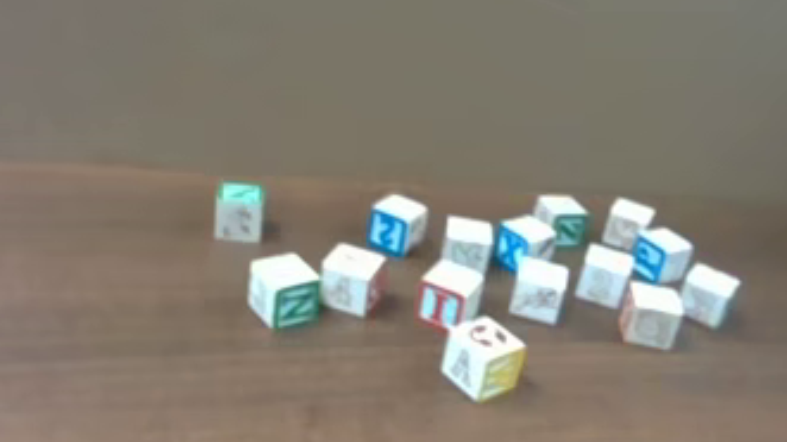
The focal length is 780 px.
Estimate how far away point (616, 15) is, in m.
0.632
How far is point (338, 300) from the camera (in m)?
0.459
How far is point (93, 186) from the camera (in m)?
0.547
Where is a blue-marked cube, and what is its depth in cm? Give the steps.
Position in the image: (398, 217)
Edges: (369, 218), (424, 232)
Span in the image = sqrt((424 - 369)^2 + (232 - 218)^2) = 57 px
True span ≈ 4.0 cm
Distance from the camera = focal length * true span / span in the image = 780 * 4.0 / 57 = 54.7 cm
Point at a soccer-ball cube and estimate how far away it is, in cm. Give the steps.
Position in the image: (483, 350)
Edges: (450, 331), (514, 384)
Span in the image = sqrt((514 - 450)^2 + (384 - 331)^2) = 83 px
True span ≈ 4.5 cm
Distance from the camera = focal length * true span / span in the image = 780 * 4.5 / 83 = 42.3 cm
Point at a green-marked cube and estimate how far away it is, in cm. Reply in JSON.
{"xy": [238, 196], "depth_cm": 50.8}
